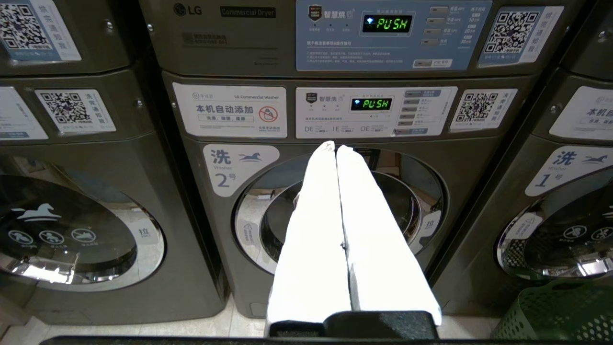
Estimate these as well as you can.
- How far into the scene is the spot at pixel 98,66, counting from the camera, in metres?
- 0.49 metres.
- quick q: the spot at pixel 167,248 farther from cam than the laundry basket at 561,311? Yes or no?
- No.
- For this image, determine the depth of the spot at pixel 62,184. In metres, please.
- Approximately 0.66 metres.
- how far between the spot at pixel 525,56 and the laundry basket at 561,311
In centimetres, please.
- ~105 centimetres
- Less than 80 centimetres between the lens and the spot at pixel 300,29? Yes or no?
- Yes.
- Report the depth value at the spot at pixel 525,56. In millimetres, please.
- Estimated at 511 millimetres.
